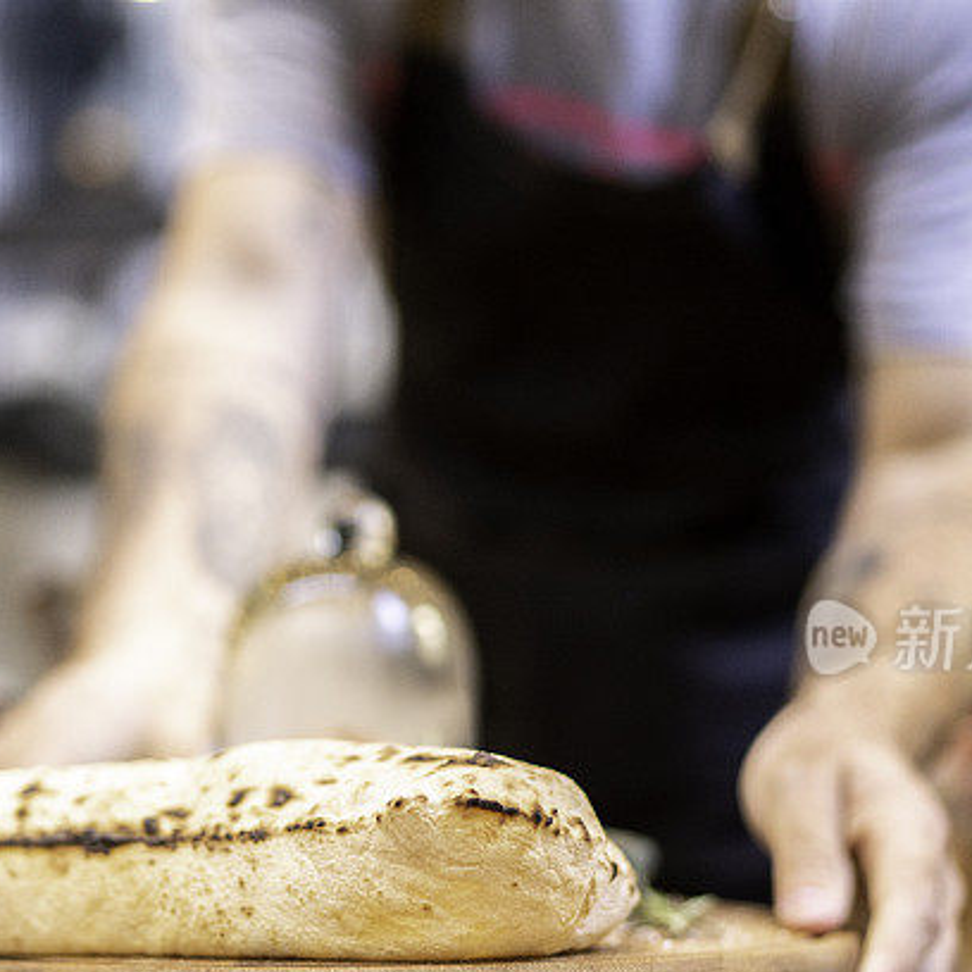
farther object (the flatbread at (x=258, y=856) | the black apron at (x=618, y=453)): black apron
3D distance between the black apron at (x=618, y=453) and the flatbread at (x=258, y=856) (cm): 83
